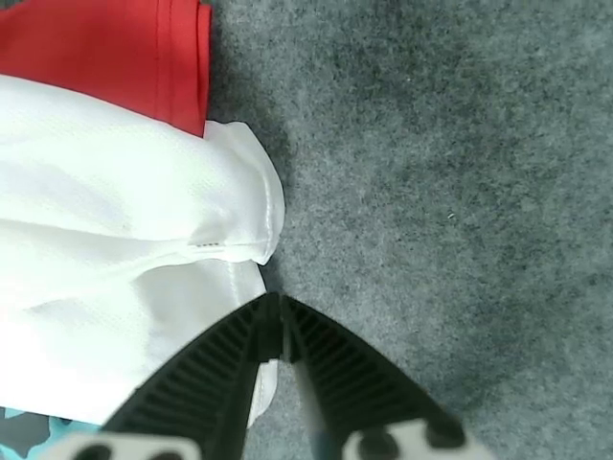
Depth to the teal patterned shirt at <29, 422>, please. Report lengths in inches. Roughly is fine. 8 inches
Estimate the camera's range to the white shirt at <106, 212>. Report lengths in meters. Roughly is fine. 0.15 meters
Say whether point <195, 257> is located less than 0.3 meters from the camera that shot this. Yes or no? yes
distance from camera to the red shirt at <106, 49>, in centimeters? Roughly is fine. 18 centimeters
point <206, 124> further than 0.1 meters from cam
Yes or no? yes
